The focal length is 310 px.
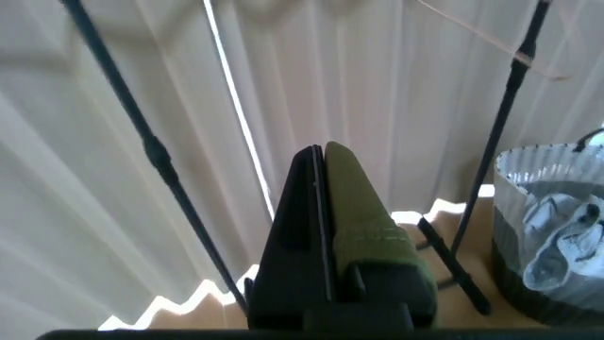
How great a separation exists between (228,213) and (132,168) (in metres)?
0.33

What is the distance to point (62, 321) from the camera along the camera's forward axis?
3.385 feet

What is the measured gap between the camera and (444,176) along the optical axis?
115.4 cm

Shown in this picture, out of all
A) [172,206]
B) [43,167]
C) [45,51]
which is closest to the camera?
[45,51]

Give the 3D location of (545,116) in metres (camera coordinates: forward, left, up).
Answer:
(1.075, -0.871, 0.182)

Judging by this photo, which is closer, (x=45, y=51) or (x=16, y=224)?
(x=45, y=51)

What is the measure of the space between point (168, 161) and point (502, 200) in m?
0.90

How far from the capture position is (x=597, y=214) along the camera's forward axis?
62.2cm

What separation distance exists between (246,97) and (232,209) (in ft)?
1.37

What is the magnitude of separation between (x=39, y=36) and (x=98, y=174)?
297 mm

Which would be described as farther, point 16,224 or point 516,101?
point 516,101

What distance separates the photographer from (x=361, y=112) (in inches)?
32.89

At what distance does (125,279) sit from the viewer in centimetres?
102.5

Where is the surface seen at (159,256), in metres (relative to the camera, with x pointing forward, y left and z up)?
(0.955, 0.436, -0.275)

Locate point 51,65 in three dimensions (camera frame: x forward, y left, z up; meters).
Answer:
(0.538, 0.438, 0.181)

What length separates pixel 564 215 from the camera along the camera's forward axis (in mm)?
668

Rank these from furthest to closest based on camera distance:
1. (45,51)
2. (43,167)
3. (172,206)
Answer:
(172,206) → (43,167) → (45,51)

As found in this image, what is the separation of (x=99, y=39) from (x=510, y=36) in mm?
926

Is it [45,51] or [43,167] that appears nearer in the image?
[45,51]

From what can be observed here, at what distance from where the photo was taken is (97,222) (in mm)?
800

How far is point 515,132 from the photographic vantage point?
107.5 centimetres

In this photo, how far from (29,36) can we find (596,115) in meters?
1.77

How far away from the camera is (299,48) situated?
65.4 centimetres
